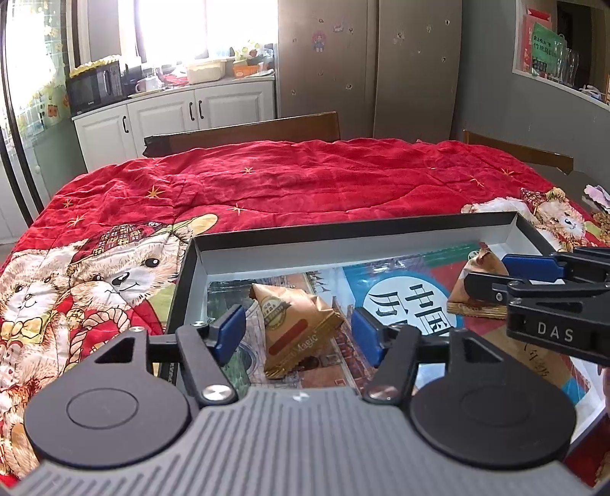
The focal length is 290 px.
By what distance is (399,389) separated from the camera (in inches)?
2.39

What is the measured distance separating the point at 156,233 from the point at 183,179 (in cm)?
11.9

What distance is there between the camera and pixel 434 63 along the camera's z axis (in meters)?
1.08

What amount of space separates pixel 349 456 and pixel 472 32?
5.520ft

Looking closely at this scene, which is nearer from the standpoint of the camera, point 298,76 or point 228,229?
point 228,229

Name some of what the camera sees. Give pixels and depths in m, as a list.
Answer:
- red quilt (305, 183): 0.354 m
- gold snack packet (294, 324): 0.147 m
- printed sheet (404, 301): 0.199 m
- shallow black box (183, 275): 0.180 m

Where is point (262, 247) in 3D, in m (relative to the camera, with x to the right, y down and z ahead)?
(-0.031, 0.004, 0.220)

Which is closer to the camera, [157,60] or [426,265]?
[426,265]

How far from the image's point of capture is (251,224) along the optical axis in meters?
0.28

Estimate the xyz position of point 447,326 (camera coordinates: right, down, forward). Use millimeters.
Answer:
(105, 61, 180)

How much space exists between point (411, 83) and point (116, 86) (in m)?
1.67

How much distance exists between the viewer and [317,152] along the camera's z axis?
1.444ft

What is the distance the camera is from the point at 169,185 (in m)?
0.36

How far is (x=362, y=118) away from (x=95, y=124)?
1.63m

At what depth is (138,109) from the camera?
4.496 feet

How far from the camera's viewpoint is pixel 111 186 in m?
0.37

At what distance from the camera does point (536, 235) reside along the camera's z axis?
21.3 cm

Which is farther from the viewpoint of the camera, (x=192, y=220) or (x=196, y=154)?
(x=196, y=154)
